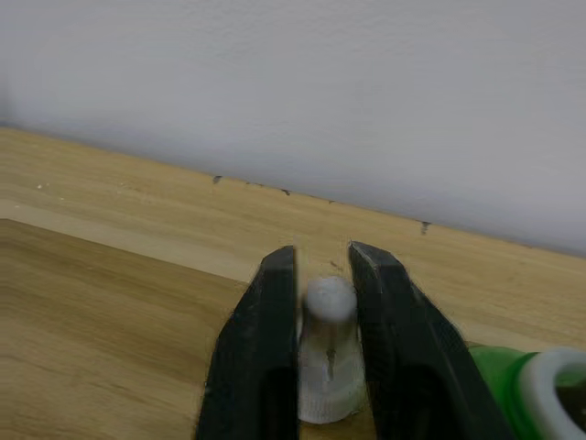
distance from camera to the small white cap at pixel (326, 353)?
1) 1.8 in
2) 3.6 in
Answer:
2
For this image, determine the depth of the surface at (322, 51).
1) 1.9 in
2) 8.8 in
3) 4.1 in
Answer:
2
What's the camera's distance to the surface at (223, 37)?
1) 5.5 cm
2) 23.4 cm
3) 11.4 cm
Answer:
2
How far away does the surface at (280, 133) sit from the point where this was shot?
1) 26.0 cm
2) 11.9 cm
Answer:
1
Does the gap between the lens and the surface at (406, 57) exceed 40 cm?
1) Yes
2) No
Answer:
2
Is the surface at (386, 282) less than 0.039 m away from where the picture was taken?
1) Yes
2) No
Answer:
2
